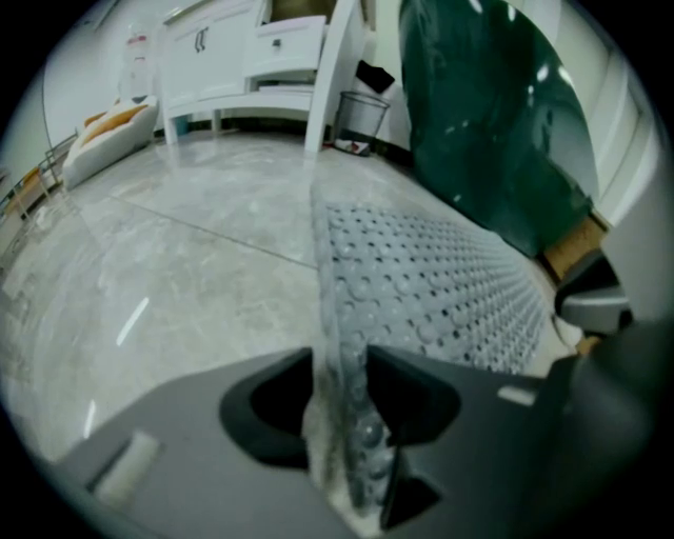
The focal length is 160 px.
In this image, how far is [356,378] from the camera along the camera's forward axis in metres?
0.103

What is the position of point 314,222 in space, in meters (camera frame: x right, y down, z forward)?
(-0.034, -0.065, 0.210)

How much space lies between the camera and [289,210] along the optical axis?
8.80 inches

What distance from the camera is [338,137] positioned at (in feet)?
2.046

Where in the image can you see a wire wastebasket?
[364, 112]

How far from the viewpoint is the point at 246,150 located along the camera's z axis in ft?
1.374

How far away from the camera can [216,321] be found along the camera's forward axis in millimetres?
106

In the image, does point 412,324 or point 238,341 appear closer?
point 238,341

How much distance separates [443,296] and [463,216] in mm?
492

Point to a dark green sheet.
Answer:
(496, 116)

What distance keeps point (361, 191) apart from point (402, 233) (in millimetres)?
159

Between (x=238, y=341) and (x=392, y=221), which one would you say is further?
(x=392, y=221)

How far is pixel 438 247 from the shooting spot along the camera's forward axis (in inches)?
9.95

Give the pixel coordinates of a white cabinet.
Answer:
(252, 52)

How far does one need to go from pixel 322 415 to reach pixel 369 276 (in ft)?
0.426

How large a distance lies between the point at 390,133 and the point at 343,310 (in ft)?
3.424

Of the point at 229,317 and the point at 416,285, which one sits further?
the point at 416,285

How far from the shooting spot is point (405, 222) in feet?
0.899

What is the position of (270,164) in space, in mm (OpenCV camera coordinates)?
(-176, -270, 343)

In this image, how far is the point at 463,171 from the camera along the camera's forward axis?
1.222ft
